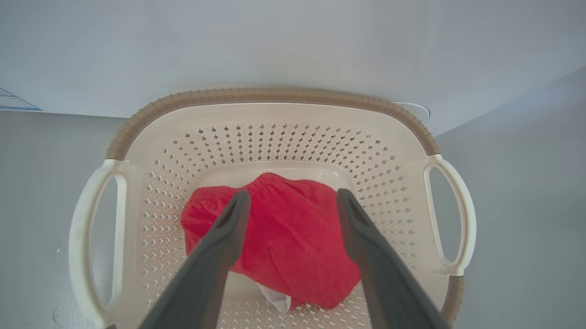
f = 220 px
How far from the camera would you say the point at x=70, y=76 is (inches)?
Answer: Roughly 8.5 in.
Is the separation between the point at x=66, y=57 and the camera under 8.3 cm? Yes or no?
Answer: no
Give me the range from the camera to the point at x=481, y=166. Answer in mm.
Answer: It's 451 mm away.
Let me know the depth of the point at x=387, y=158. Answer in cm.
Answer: Maybe 24.8 cm.
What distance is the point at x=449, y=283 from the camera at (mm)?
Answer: I'd say 180 mm.
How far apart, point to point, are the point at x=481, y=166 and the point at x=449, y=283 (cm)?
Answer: That's roughly 39.1 cm.
